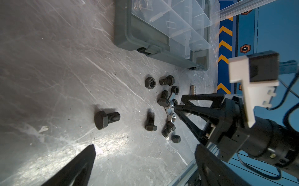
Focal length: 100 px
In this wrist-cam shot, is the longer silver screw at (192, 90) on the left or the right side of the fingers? Right, judging by the image.
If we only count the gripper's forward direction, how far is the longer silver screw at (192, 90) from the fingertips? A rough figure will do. The longer silver screw at (192, 90) is 10 in ahead.
